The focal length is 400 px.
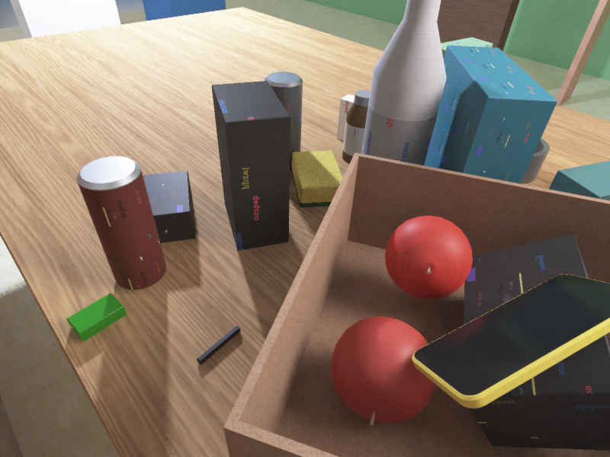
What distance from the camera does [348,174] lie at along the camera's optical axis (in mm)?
389

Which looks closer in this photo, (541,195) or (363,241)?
(541,195)

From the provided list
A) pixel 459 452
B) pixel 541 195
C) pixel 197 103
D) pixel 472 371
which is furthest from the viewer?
pixel 197 103

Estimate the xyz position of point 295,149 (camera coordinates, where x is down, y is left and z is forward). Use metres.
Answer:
(-0.117, 0.014, 0.598)

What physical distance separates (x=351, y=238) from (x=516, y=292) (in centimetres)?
20.0

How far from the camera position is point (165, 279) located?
43.7 centimetres

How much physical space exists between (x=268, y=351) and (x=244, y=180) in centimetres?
22.1

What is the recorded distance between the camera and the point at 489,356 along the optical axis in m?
0.25

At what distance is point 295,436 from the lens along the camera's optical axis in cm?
31.3

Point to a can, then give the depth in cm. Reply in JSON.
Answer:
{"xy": [123, 220], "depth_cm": 36.2}

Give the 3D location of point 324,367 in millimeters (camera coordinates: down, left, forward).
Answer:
(124, -17, 359)

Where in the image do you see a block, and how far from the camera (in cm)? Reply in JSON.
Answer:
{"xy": [97, 317], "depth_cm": 37.9}

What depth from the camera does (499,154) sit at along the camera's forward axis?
386 millimetres

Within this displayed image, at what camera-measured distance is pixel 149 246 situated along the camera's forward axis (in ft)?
1.30

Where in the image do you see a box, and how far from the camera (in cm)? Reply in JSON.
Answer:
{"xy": [254, 161], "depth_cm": 40.6}

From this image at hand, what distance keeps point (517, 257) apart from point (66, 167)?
60.9 centimetres

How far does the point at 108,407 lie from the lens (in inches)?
12.89

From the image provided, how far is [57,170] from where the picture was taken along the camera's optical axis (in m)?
0.59

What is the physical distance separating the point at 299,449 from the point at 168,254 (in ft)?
1.05

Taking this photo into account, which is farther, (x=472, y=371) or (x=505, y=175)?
(x=505, y=175)
